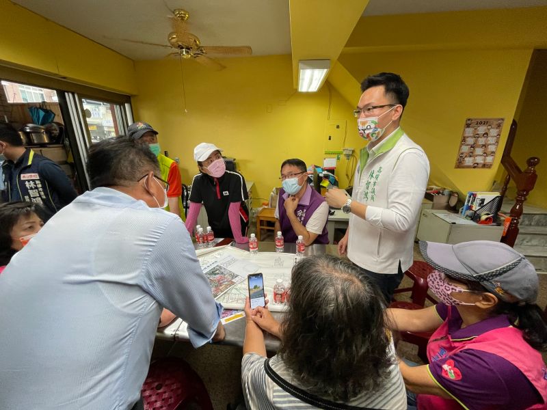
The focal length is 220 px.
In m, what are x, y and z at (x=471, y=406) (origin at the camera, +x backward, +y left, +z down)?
(-0.66, -0.61, 0.62)

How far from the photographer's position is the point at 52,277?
58 centimetres

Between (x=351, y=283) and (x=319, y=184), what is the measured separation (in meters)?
3.24

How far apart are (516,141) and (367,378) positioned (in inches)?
211

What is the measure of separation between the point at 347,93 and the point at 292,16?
2309 mm

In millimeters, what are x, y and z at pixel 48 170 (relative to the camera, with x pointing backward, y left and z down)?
(-1863, 1945, -298)

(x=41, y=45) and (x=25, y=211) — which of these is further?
(x=41, y=45)

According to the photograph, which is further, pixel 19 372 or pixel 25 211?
pixel 25 211

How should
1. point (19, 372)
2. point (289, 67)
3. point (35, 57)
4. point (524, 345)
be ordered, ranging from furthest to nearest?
point (289, 67), point (35, 57), point (524, 345), point (19, 372)

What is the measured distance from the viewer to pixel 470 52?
2.61m

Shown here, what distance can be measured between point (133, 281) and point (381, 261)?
1220 mm

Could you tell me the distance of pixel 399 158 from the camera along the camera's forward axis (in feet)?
3.69

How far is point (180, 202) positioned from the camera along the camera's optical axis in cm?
258

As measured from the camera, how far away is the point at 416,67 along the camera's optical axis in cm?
273

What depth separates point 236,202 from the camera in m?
1.91

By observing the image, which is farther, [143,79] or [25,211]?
[143,79]

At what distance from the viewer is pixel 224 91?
3.96m

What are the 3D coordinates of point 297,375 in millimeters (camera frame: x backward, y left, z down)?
(-575, -65, 455)

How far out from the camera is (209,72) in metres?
3.85

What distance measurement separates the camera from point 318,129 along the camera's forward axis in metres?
4.01

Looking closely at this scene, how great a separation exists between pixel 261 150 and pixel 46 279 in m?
3.88

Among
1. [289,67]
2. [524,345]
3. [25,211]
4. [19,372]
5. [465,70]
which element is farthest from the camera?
[289,67]

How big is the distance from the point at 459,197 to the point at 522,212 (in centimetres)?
64
